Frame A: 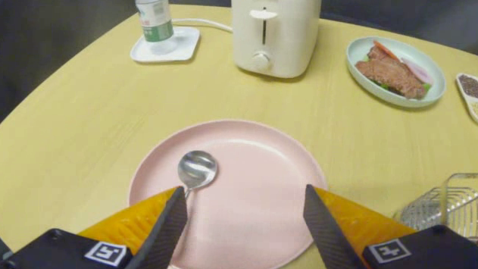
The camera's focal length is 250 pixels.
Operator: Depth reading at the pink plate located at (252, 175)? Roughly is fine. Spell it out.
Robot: two hundred eighty-five millimetres
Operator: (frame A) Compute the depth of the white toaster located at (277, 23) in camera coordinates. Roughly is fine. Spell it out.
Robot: three hundred six millimetres
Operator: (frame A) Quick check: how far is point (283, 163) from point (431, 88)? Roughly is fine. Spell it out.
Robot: three hundred thirty-four millimetres
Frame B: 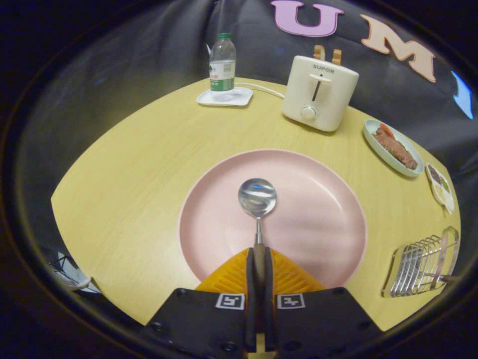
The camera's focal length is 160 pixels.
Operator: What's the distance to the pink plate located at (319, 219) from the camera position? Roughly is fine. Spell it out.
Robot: one hundred seventy-seven millimetres
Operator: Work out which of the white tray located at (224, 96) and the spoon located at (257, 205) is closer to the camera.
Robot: the spoon
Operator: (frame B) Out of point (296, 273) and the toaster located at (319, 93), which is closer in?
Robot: point (296, 273)
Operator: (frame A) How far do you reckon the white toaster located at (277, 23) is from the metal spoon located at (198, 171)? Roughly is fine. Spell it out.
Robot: two hundred forty-four millimetres
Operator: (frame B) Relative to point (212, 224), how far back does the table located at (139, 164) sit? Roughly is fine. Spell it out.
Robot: seventy-seven millimetres
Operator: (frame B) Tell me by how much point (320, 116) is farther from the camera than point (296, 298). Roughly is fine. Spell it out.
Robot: two hundred nine millimetres
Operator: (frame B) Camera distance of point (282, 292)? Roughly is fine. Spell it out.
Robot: seventy millimetres
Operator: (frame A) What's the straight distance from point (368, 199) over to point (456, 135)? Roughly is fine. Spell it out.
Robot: two hundred fourteen millimetres
